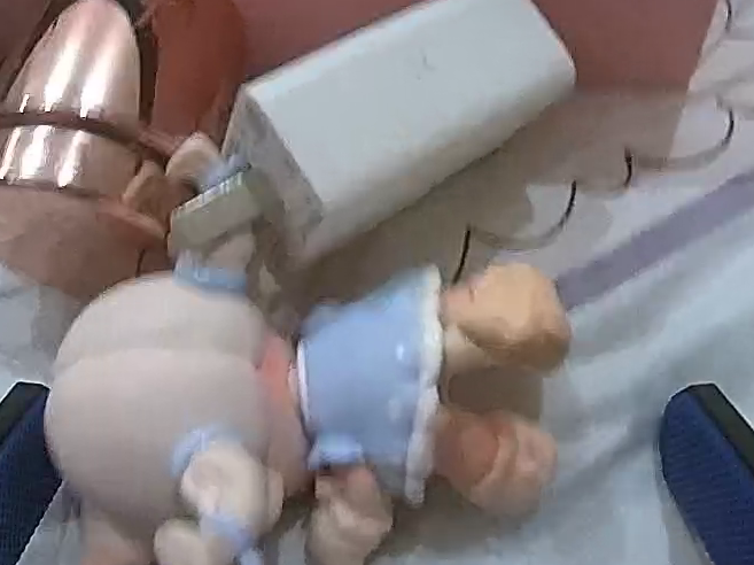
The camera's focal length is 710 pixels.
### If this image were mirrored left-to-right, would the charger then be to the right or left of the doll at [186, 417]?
left

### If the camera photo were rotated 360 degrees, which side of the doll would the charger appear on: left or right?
right

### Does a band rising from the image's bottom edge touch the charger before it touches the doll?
no

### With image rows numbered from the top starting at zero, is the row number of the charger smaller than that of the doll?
yes

